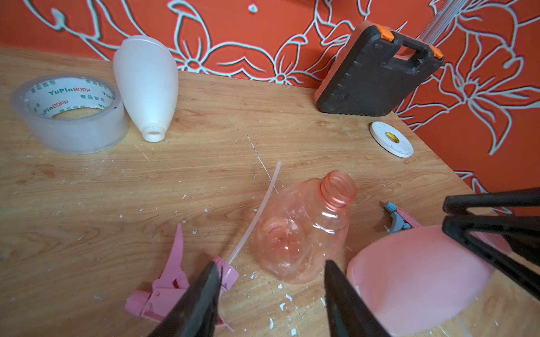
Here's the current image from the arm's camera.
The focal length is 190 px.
(1) Which way should the gripper drift, right or left, to steer clear of the white tape roll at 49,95?
(1) left
(2) right
Solution: (2)
(2) Pushing it away from the image centre, which direction does the white tape roll go: right or left?
(1) left
(2) right
Solution: (1)
(3) Sliding a ruler held flat across the picture from its top edge downward, which of the orange bottle at 315,227 or the white tape roll does the ruler reach first?
(1) the white tape roll
(2) the orange bottle
Solution: (1)
(4) If a robot told to pick up whichever of the cream-white bottle at 143,63 or the orange bottle at 315,227 is on the right grabbed the wrong one, which did it grab?
(1) the cream-white bottle
(2) the orange bottle
Solution: (1)
(5) Which would be the incorrect pick if the instruction was 'take the one on the left in this view', the orange bottle at 315,227 or the cream-white bottle at 143,63?
(1) the orange bottle
(2) the cream-white bottle
Solution: (1)
